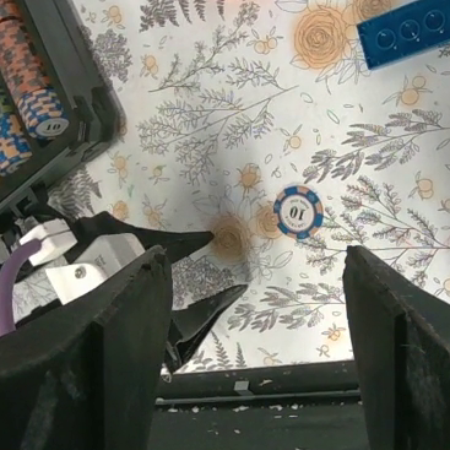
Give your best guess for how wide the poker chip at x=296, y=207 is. 3.7cm.
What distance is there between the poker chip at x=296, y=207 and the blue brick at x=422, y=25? 15.5cm.
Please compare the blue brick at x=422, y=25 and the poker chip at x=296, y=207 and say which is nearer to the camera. The blue brick.
